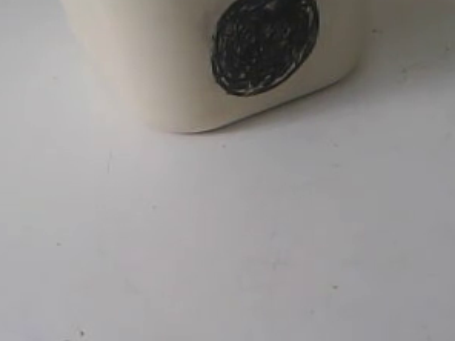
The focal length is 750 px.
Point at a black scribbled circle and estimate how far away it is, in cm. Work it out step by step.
Position in the image: (265, 36)
Edge pixels: (212, 67), (318, 9)
Size in the image = √((318 − 212)² + (67 − 9)²) = 121 px
Actual size ≈ 6.7 cm
Depth = focal length × actual size ÷ size in the image = 750 × 6.7 ÷ 121 = 41.5 cm
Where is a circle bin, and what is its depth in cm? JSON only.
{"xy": [203, 36], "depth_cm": 40.6}
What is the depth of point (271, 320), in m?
0.325
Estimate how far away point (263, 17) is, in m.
0.413
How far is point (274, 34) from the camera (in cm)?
42.2
